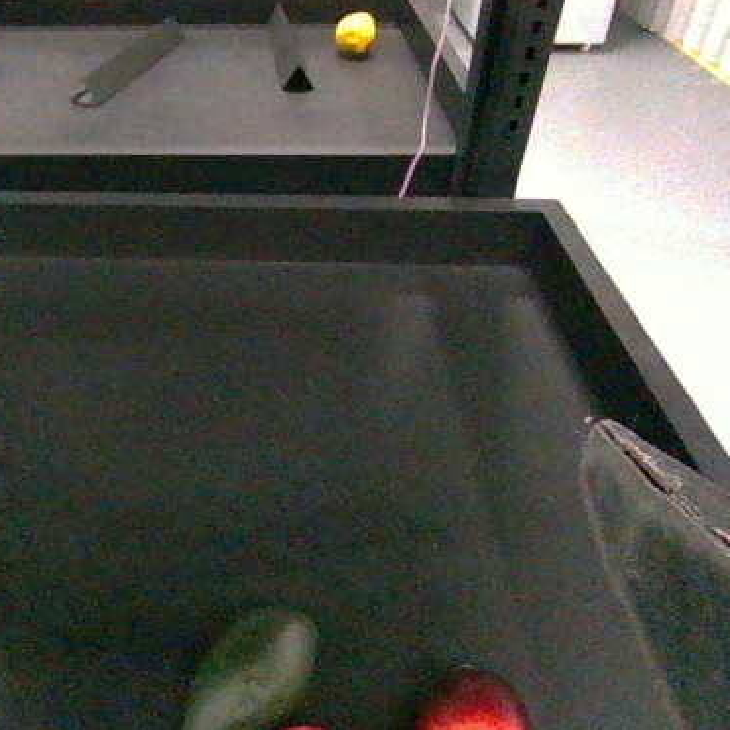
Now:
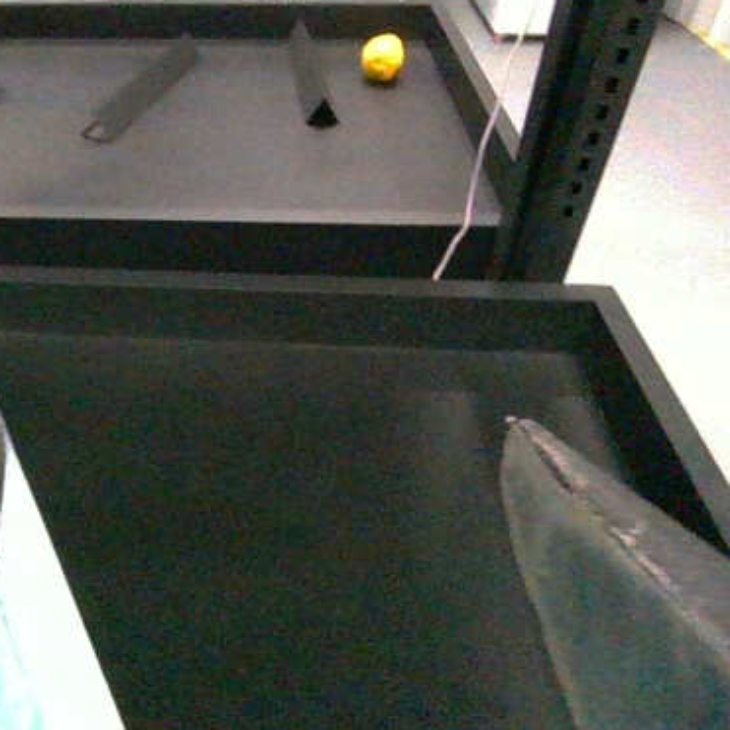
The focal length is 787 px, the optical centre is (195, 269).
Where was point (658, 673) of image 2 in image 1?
on the gripper
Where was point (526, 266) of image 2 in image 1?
[478, 185]
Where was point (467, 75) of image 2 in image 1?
[432, 42]
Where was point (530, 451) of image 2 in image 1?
on the gripper
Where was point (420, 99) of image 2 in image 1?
[390, 69]
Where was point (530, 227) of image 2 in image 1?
[480, 148]
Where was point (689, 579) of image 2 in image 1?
on the gripper
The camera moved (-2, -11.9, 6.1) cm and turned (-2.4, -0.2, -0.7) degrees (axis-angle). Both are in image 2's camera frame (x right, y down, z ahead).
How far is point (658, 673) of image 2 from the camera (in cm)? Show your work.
In image 1: it moves with the camera, so can't triangulate
Depth ≈ 7.2 cm
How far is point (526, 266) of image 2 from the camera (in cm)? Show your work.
In image 1: (478, 185)
Lens distortion: small
Without the rotation = (478, 185) rotated by (2.4, 0.2, 0.7) degrees = (484, 155)
Shift in y = 155 - 266 = -111 px
Pixels from centre = 155 - 269 = -114 px
Depth = (focal length * move down - pixels from centre * move ahead) / shift = (787 * (-11.9) - (-114) * 6.1) / (-111) = (-9365.3 - (-695.4)) / (-111) = -8669.9 / (-111) = 78.1 cm
